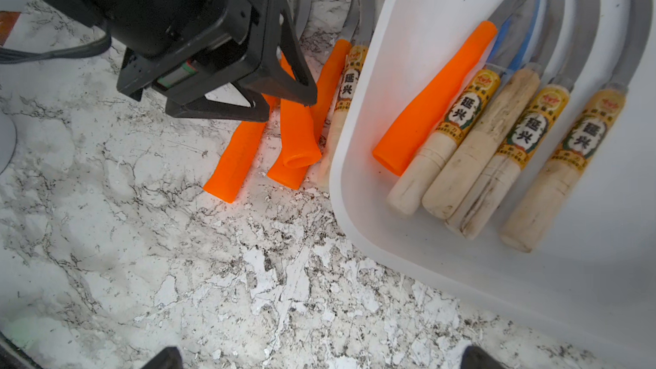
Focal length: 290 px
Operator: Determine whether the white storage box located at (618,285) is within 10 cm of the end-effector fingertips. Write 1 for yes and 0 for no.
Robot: 0
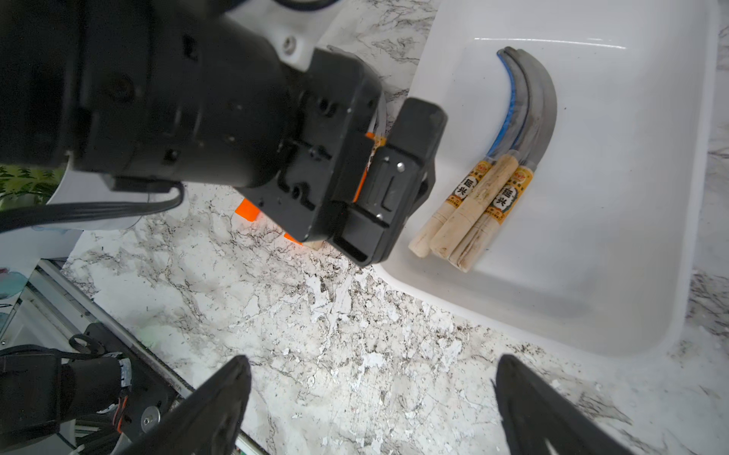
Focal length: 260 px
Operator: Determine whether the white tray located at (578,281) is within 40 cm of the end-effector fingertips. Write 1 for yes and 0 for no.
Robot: 1
